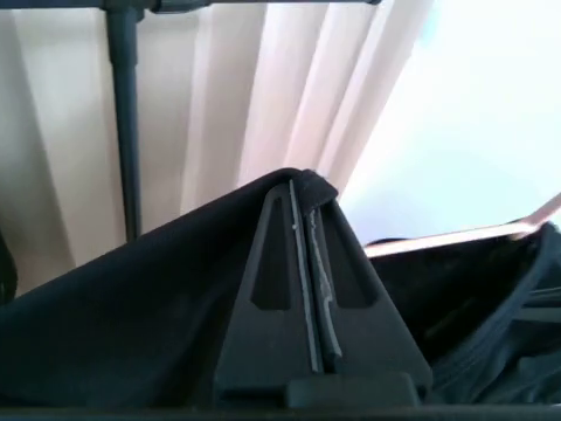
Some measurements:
Question: Which of these two is further from the camera: the surface at 73,84, the surface at 415,47?
Answer: surface at 415,47

Question: Report the depth difference of the surface at 291,56 with respect to the surface at 44,239. Report lengths in mm. Number only.
Answer: 117

Question: Please tell me the depth of the surface at 185,36 as seen from the camera. Report lengths in mm. Number only.
Answer: 628

Question: What depth does the camera see the surface at 473,215 at? Report lengths in mm. Number only.
Answer: 1237

Question: Report the depth value at the surface at 8,45. Report lengths in mm. Number only.
Answer: 455

